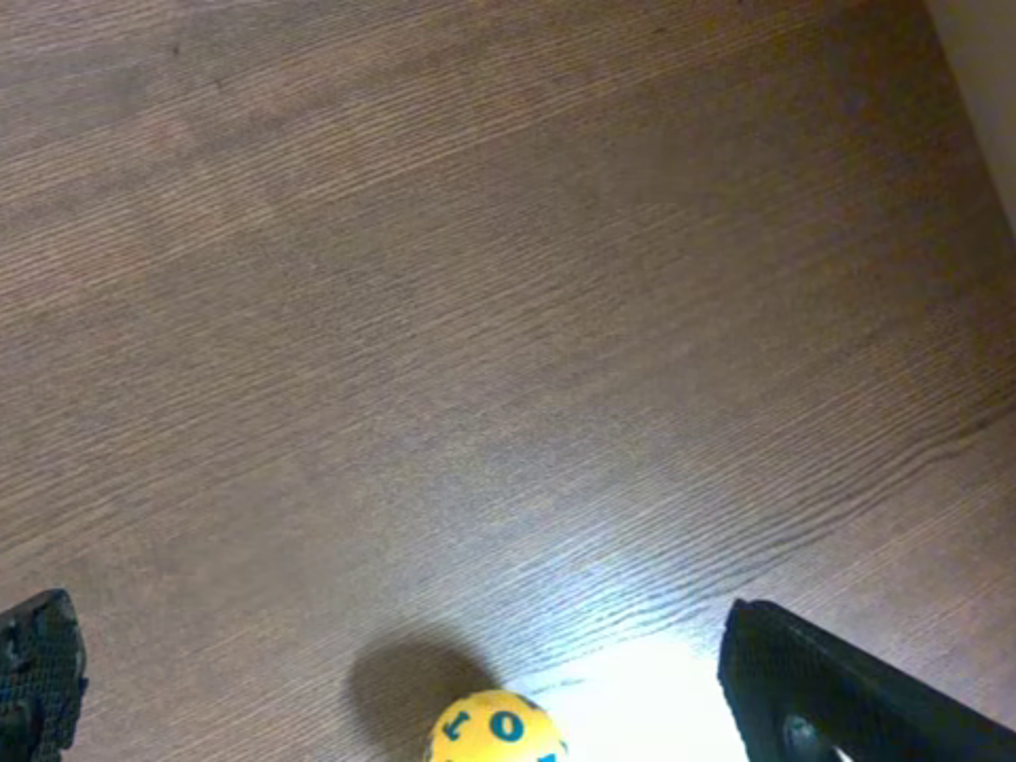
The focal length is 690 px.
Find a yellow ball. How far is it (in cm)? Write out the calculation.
Pixel: (494, 729)
Edges: (437, 726), (553, 726)
Size in the image = 553 − 437 = 116 px
Real size ≈ 5.2 cm
Distance from the camera = focal length × real size ÷ size in the image = 690 × 5.2 ÷ 116 = 30.9 cm
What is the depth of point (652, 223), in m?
0.373
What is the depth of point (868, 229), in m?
0.404
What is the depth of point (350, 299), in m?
0.335
